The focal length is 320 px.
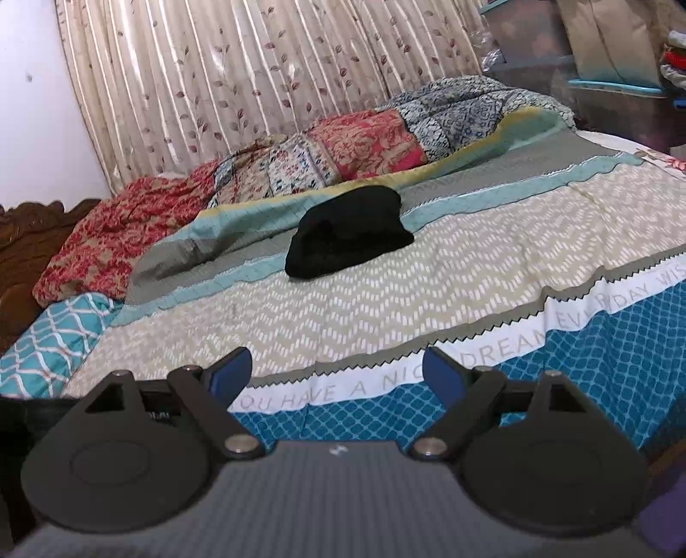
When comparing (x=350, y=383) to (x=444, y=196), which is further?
(x=444, y=196)

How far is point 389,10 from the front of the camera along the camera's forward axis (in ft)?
3.383

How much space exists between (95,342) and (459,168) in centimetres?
99.6

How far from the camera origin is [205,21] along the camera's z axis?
1.003m

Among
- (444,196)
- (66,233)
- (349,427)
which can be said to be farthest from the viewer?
(66,233)

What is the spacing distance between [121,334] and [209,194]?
0.560 metres

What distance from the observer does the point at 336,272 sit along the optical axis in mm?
501

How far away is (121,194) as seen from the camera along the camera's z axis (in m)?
1.097

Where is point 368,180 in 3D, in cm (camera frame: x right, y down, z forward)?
(7.3, -21.0, 68.5)

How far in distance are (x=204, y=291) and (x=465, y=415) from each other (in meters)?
0.664

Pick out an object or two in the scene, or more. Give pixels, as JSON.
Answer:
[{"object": "carved headboard", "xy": [30, 240]}]

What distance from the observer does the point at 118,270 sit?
2.712 feet

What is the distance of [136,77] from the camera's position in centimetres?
108.7

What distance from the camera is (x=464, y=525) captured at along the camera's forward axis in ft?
0.112

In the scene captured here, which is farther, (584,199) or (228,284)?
(228,284)

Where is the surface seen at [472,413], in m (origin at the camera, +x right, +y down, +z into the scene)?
(0.032, 0.033, 0.066)

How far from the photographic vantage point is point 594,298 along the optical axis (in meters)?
0.223

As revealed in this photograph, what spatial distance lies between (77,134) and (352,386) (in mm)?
1747
